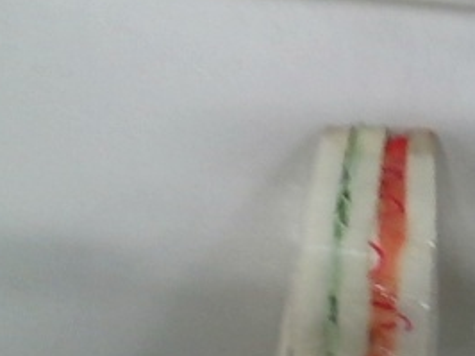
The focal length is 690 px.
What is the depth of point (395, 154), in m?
0.293
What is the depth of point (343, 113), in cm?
29.8
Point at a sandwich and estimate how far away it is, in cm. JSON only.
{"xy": [356, 319], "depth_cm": 25.3}
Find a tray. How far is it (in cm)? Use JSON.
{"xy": [88, 120], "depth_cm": 30.1}
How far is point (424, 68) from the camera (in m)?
0.291
